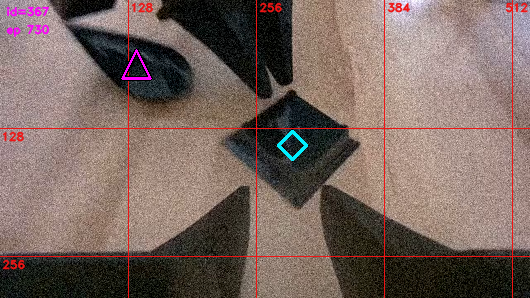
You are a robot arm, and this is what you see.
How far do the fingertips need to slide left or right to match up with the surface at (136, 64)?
left: 3.7 inches
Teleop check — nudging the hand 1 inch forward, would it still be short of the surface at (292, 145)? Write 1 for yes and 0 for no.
1
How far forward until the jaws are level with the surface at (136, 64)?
3.4 inches
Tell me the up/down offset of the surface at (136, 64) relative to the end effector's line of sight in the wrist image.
up: 1.9 inches
